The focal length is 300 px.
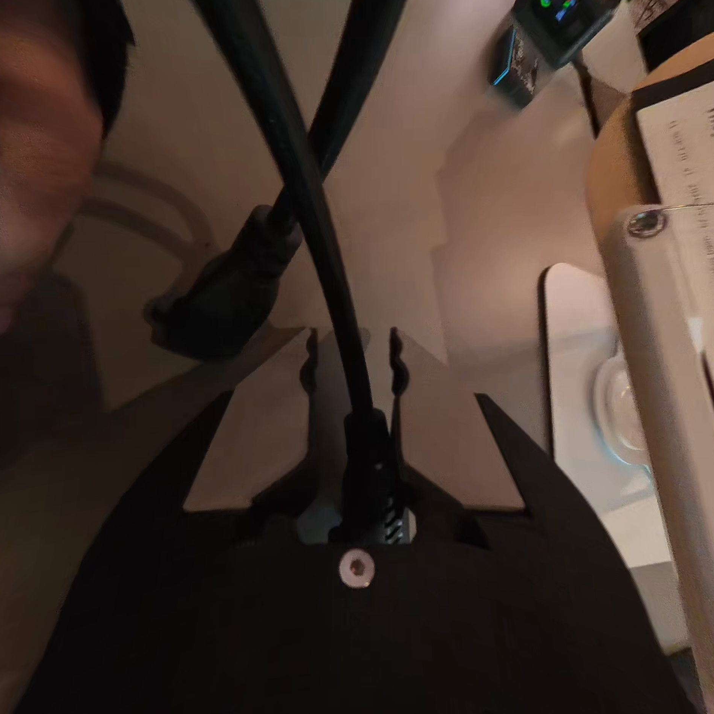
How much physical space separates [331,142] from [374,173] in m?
0.137

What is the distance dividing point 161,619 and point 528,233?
11.63 inches

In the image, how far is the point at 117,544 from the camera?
0.056m

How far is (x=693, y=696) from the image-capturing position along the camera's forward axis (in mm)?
221

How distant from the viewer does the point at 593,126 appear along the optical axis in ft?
1.063

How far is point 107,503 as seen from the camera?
11.2 centimetres

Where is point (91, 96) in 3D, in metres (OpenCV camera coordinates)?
(-0.067, -0.065, 0.077)

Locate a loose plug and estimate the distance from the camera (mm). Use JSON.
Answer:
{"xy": [224, 306], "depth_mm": 106}

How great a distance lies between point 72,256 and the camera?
121 millimetres

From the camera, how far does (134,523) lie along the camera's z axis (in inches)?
2.32

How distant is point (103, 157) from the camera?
131mm

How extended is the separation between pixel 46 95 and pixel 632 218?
19.1cm

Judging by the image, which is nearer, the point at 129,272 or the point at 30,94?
the point at 30,94

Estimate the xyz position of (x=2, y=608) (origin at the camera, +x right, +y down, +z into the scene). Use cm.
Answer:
(-11.4, 8.1, 9.6)

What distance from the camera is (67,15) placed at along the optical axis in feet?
0.223

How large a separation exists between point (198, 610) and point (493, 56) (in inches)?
15.83

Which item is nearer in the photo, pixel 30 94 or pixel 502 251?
pixel 30 94

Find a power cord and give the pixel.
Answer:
[326,231]

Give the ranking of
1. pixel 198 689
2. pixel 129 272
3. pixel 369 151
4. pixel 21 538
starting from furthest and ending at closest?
pixel 369 151
pixel 129 272
pixel 21 538
pixel 198 689
